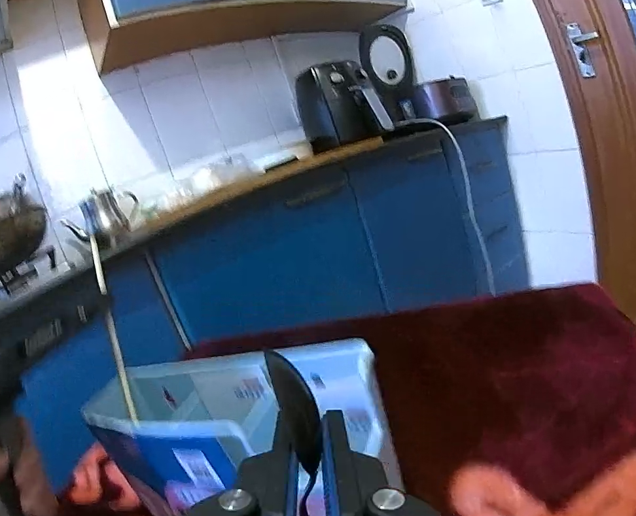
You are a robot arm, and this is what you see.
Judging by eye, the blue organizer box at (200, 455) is 0.17 metres from the camera.
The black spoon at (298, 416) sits 0.10 metres from the camera.
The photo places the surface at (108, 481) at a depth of 0.33 metres.
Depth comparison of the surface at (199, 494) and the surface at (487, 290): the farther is the surface at (487, 290).
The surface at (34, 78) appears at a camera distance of 0.90 metres.
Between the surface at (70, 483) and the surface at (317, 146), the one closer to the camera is the surface at (70, 483).
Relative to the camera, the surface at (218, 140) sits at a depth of 1.25 metres.
